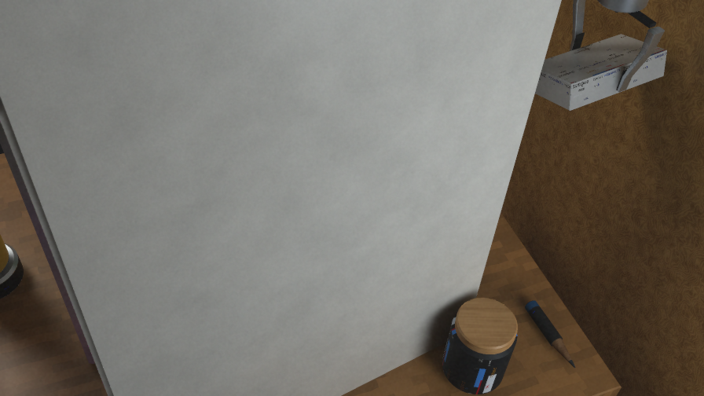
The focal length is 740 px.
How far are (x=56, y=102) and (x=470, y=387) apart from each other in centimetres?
64.4

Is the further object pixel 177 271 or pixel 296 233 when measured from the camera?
pixel 296 233

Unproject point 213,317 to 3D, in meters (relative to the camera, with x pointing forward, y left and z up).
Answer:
(0.669, 0.125, -0.108)

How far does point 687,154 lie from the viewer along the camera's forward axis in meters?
1.07

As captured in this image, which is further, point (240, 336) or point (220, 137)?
point (240, 336)

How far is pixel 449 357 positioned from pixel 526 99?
14.36 inches

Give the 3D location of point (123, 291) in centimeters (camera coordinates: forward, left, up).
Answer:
(58.3, 18.0, -7.4)

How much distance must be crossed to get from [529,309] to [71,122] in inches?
28.35

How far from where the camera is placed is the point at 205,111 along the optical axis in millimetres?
505

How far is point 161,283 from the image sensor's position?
23.62 inches

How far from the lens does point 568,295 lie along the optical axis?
1466mm

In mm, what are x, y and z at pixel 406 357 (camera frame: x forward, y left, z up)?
(947, -70, -204)

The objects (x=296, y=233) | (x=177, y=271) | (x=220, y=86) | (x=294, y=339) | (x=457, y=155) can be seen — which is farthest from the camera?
(x=294, y=339)

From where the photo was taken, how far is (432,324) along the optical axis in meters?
0.92

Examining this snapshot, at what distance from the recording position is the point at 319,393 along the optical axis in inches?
34.85

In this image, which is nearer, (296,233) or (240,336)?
(296,233)

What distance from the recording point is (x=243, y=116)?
20.71 inches

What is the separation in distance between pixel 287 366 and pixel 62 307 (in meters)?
0.37

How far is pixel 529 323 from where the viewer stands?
3.312 ft

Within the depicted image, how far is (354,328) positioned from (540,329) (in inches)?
12.02

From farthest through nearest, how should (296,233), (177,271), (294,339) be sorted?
1. (294,339)
2. (296,233)
3. (177,271)

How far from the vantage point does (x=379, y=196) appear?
678 millimetres

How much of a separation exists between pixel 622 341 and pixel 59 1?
1.19m
